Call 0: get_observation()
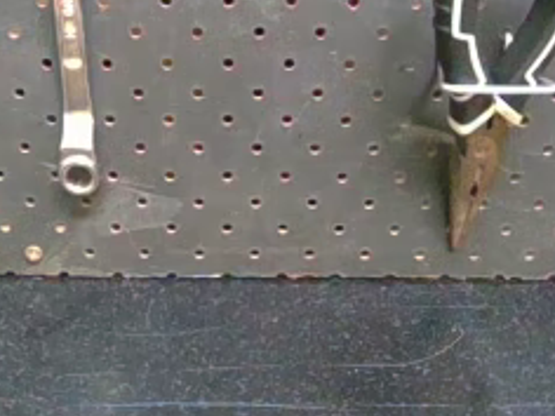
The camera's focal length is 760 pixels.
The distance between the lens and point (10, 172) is 33.9 centimetres.
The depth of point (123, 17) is 31.4 centimetres.
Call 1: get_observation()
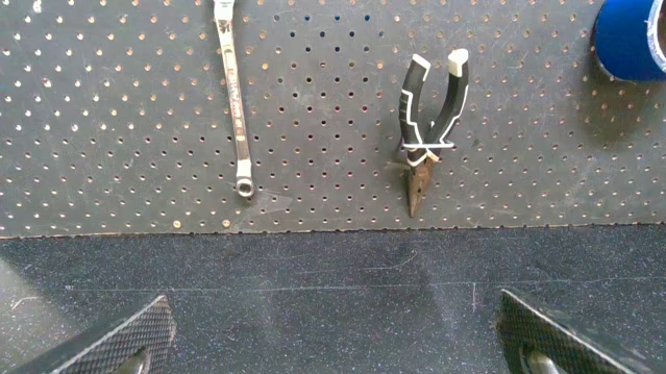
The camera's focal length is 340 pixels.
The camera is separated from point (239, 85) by 29.8 centimetres.
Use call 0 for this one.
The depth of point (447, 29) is 28.2 centimetres.
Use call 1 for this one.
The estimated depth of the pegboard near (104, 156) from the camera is 32.5 centimetres.
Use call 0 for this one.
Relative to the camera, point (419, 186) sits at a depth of 35.3 centimetres.
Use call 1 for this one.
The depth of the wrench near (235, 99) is 30.0 centimetres.
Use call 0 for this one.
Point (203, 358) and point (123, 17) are 14.7 centimetres apart.
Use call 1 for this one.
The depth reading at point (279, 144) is 32.8 centimetres.
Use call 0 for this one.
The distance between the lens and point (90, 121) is 32.6 centimetres.
